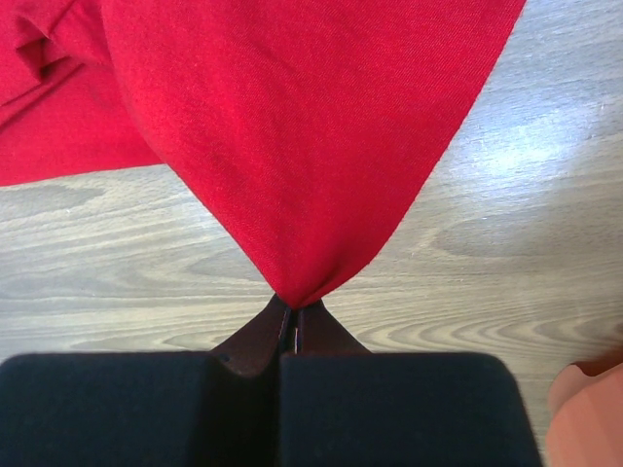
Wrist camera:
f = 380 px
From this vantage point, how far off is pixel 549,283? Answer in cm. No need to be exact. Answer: about 21 centimeters
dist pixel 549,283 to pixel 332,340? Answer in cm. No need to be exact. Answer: about 18 centimeters
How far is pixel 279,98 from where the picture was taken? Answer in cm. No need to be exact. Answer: about 17 centimeters
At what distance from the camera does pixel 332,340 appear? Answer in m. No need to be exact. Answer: about 0.09 meters
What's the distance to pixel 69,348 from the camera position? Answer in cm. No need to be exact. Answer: about 34 centimeters
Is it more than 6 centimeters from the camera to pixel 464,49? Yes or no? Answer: yes
